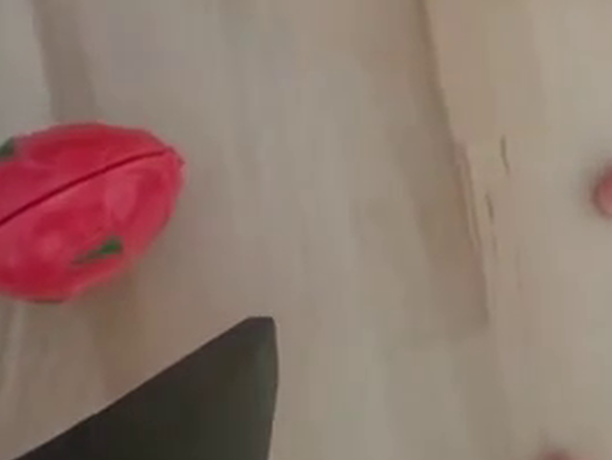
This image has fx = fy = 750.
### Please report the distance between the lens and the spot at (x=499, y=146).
289 millimeters.

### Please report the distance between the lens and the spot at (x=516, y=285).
288 millimeters.

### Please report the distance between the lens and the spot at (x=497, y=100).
289 millimeters.

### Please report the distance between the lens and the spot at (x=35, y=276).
216 millimeters.

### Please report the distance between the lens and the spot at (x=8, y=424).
251 millimeters.

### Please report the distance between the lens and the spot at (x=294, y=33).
274 millimeters.

